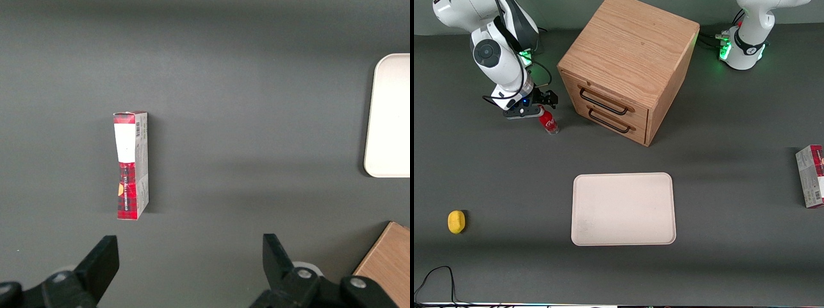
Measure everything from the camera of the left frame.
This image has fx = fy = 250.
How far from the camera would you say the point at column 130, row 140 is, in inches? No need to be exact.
17 inches
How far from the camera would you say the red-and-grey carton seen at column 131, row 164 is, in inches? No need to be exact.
17 inches
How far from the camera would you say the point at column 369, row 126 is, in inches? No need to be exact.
21 inches
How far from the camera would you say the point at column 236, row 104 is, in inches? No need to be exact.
21 inches
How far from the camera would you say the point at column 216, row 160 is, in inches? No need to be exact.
21 inches
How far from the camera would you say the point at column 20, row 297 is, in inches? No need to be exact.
4 inches
